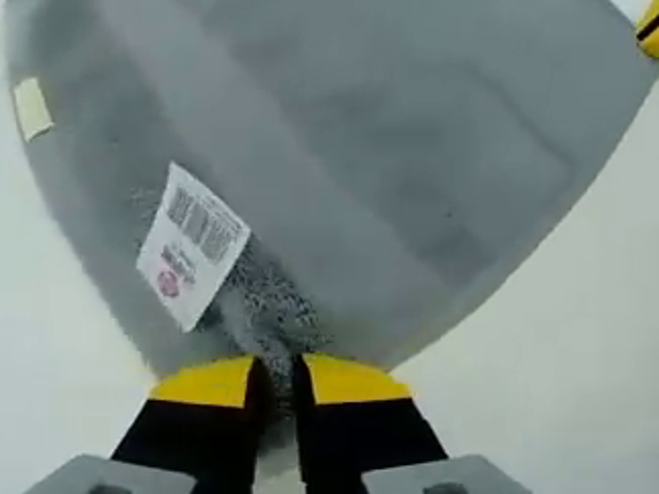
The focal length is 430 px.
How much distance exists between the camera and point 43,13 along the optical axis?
20.7cm

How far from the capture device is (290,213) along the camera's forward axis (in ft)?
0.52

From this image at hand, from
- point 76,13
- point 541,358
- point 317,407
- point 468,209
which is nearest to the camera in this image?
point 317,407

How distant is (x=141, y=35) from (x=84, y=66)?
36 millimetres

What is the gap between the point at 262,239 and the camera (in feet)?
0.50

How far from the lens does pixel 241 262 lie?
14.8 cm

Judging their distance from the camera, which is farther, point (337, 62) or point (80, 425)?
point (337, 62)

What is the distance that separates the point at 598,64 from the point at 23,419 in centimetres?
33.4

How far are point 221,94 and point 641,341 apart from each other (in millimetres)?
213

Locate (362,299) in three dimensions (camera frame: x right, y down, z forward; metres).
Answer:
(0.011, 0.018, 0.147)

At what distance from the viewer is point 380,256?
154mm

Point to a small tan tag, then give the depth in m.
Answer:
(35, 109), 0.172 m

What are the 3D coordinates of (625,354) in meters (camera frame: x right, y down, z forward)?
(0.117, 0.048, 0.140)

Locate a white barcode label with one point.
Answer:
(190, 248)

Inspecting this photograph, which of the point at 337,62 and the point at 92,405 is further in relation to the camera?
the point at 337,62

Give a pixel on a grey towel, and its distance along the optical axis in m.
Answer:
(331, 76), 0.189 m

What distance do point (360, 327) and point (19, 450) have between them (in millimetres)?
129

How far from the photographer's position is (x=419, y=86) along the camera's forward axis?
190 mm

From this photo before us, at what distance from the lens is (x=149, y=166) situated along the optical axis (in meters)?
0.16

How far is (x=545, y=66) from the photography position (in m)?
0.20
